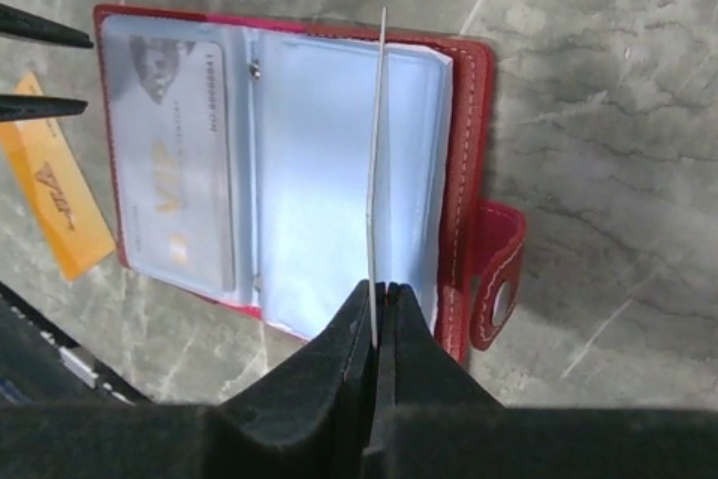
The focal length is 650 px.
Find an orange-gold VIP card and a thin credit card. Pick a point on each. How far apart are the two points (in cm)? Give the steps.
Orange-gold VIP card: pixel (35, 142), depth ≈ 29.1 cm
Thin credit card: pixel (166, 75), depth ≈ 21.2 cm
Offset in the image plane ≈ 9.0 cm
Depth offset = 29.1 - 21.2 = 7.9 cm
Total distance = sqrt(offset in the image plane^2 + depth offset^2) = sqrt(9.0^2 + 7.9^2) = 12.0 cm
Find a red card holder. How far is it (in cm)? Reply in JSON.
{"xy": [479, 225], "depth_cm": 17.1}
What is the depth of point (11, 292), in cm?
35.3
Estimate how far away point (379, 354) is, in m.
0.099
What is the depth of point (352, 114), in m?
0.178
